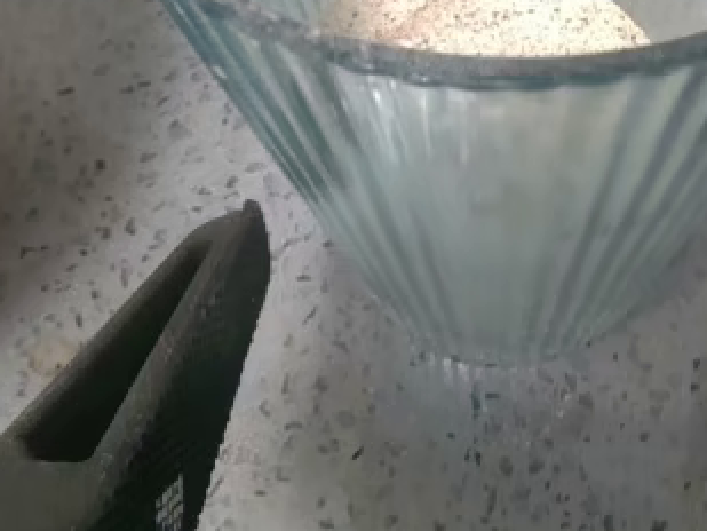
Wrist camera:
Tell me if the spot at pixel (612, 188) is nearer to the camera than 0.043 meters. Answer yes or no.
no

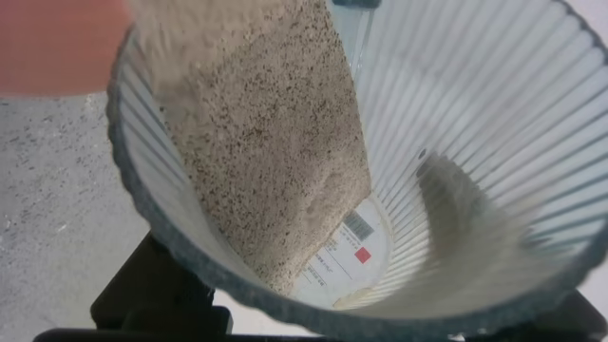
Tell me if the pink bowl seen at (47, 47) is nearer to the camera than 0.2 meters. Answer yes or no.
yes

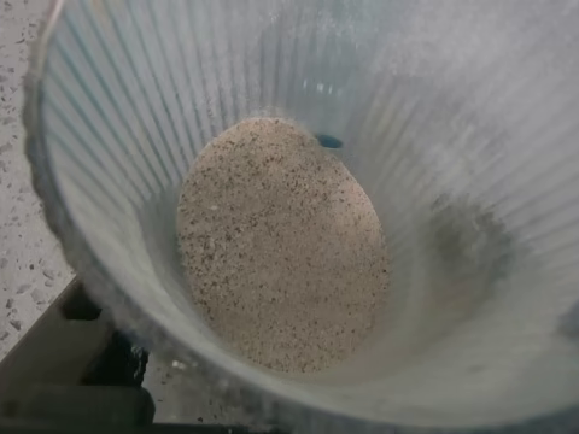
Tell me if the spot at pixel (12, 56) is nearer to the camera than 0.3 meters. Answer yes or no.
yes

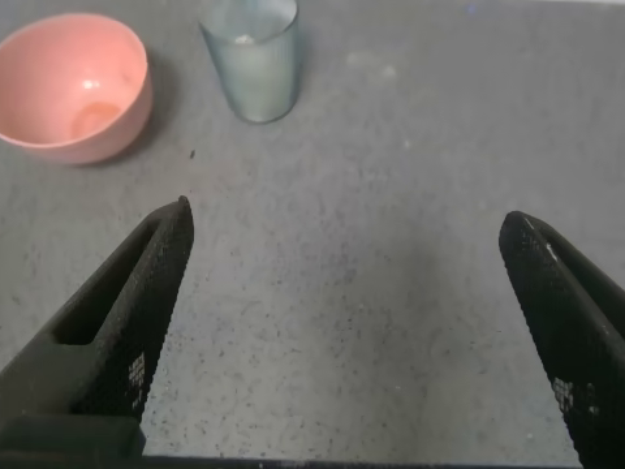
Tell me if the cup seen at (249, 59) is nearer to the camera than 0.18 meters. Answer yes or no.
no

